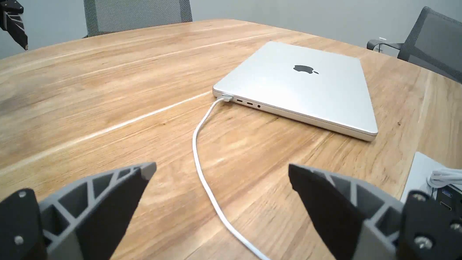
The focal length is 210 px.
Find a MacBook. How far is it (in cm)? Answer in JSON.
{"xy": [301, 83], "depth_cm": 33.2}
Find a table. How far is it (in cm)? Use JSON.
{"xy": [95, 106], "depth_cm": 28.3}
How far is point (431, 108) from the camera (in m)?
0.322
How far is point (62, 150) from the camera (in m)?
0.208
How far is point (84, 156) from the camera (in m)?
0.204
